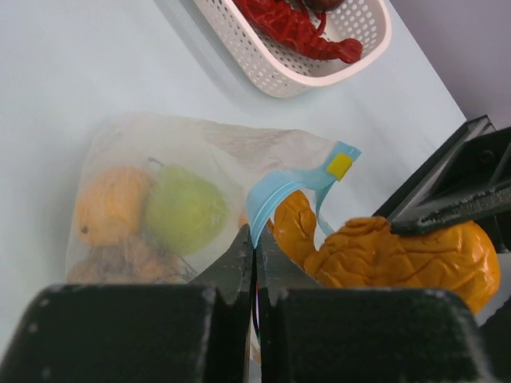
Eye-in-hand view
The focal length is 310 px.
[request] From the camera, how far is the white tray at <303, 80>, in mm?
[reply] roughly 349 millimetres
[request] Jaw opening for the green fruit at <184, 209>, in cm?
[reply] roughly 8.9 centimetres
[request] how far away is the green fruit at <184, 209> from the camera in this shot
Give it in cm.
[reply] roughly 33.3 centimetres
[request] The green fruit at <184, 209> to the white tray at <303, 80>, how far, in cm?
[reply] roughly 19.5 centimetres
